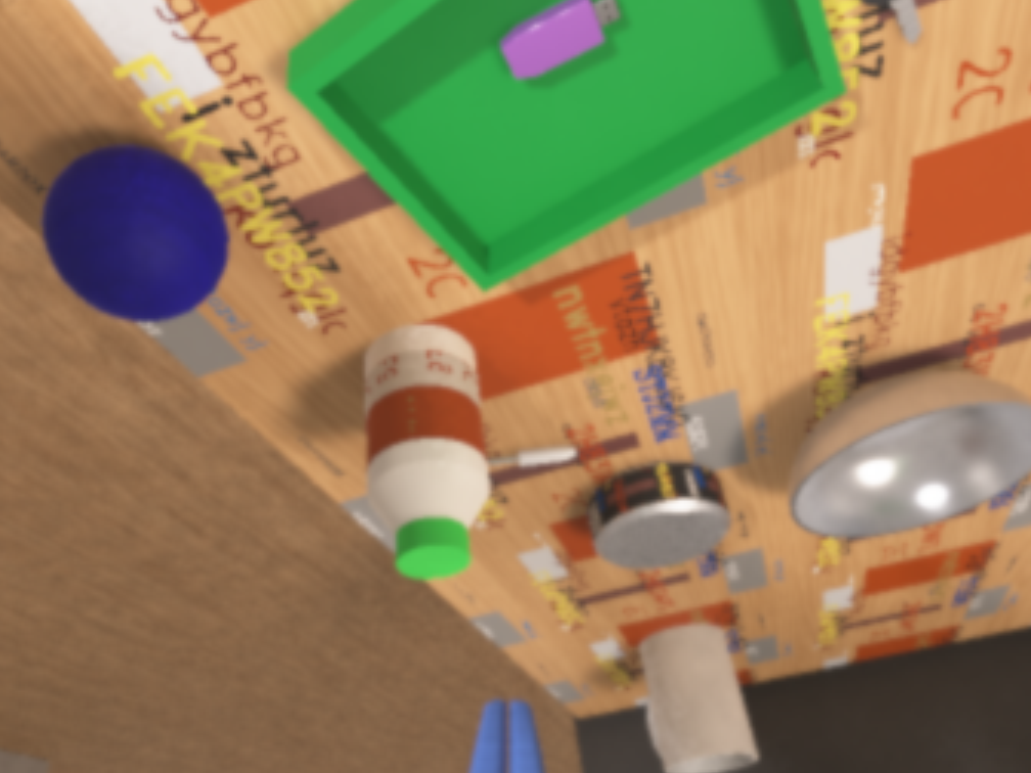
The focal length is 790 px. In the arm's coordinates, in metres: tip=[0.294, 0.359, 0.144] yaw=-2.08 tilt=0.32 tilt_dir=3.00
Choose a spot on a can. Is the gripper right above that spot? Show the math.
Can: pixel (658, 513)
Going straight down, the gripper lands at: (430, 19)
Offset right in the picture: about 0.110 m
Offset up in the picture: about -0.269 m
Picture right, in the arm's axes = (cos(yaw), sin(yaw)) = (cos(-2.08), sin(-2.08)) = (-0.487, -0.873)
Picture up, in the arm's axes = (-sin(yaw), cos(yaw)) = (0.873, -0.487)
Move = offset right * picture right + offset up * picture up = 0.110 * (-0.487, -0.873) + (-0.269) * (0.873, -0.487) = (-0.288, 0.035) m
New position = tip + move = (0.294, 0.359) + (-0.288, 0.035) = (0.006, 0.394) m
Length of the move = sqrt((-0.288)^2 + 0.035^2) = 0.290 m
Lined up (within 0.02 m)? 0.290 >= 0.02, so no
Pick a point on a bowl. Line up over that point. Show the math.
Bowl: pixel (915, 455)
Going straight down, the gripper lands at: (430, 19)
Offset right in the picture: about 0.276 m
Offset up in the picture: about -0.270 m
Picture right, in the arm's axes = (cos(yaw), sin(yaw)) = (cos(-2.08), sin(-2.08)) = (-0.487, -0.873)
Picture up, in the arm's axes = (-sin(yaw), cos(yaw)) = (0.873, -0.487)
Move = offset right * picture right + offset up * picture up = 0.276 * (-0.487, -0.873) + (-0.270) * (0.873, -0.487) = (-0.370, -0.109) m
New position = tip + move = (0.294, 0.359) + (-0.370, -0.109) = (-0.076, 0.250) m
Length of the move = sqrt((-0.370)^2 + (-0.109)^2) = 0.386 m
Lined up before moving (within 0.02 m)? 0.386 >= 0.02, so no
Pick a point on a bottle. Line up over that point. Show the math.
Bottle: pixel (424, 446)
Going straight down, the gripper lands at: (430, 19)
Offset right in the picture: about -0.016 m
Offset up in the picture: about -0.136 m
Picture right, in the arm's axes = (cos(yaw), sin(yaw)) = (cos(-2.08), sin(-2.08)) = (-0.487, -0.873)
Picture up, in the arm's axes = (-sin(yaw), cos(yaw)) = (0.873, -0.487)
Move = offset right * picture right + offset up * picture up = -0.016 * (-0.487, -0.873) + (-0.136) * (0.873, -0.487) = (-0.111, 0.080) m
New position = tip + move = (0.294, 0.359) + (-0.111, 0.080) = (0.183, 0.439) m
Length of the move = sqrt((-0.111)^2 + 0.080^2) = 0.137 m
Lined up before moving (within 0.02 m)? 0.137 >= 0.02, so no
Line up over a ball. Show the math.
Ball: pixel (136, 234)
Going straight down, the gripper lands at: (430, 19)
Offset right in the picture: about -0.095 m
Offset up in the picture: about -0.036 m
Picture right, in the arm's axes = (cos(yaw), sin(yaw)) = (cos(-2.08), sin(-2.08)) = (-0.487, -0.873)
Picture up, in the arm's axes = (-sin(yaw), cos(yaw)) = (0.873, -0.487)
Move = offset right * picture right + offset up * picture up = -0.095 * (-0.487, -0.873) + (-0.036) * (0.873, -0.487) = (0.015, 0.100) m
New position = tip + move = (0.294, 0.359) + (0.015, 0.100) = (0.309, 0.459) m
Length of the move = sqrt(0.015^2 + 0.100^2) = 0.101 m
Lined up before moving (within 0.02 m)? 0.101 >= 0.02, so no
